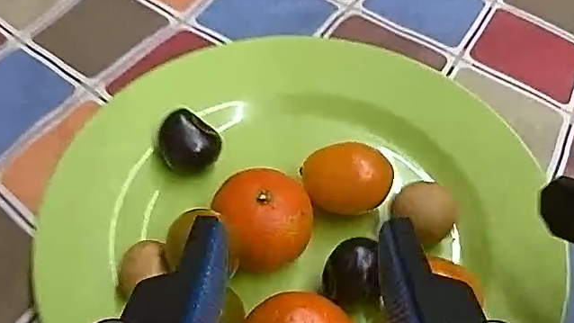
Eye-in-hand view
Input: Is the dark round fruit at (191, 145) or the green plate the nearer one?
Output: Looks like the dark round fruit.
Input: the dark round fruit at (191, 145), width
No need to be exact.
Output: Just about 1 inch.
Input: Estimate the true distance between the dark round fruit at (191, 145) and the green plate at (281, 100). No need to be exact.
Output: Approximately 2 inches.
